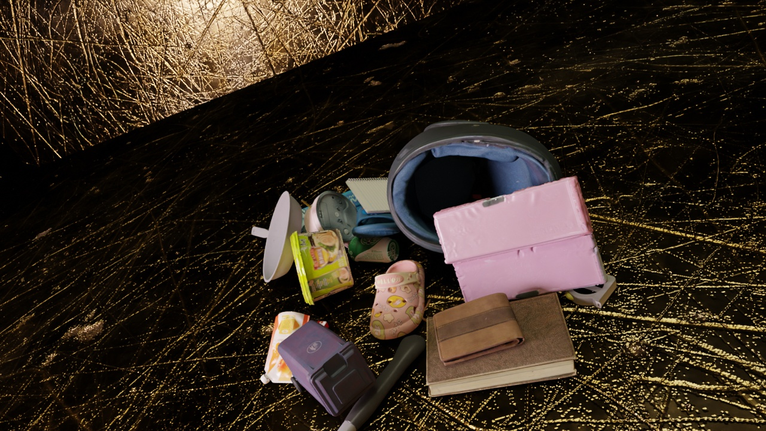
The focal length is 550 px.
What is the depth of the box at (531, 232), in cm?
85.1
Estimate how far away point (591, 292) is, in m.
0.842
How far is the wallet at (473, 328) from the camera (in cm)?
80.9
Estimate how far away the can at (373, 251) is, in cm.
111.8
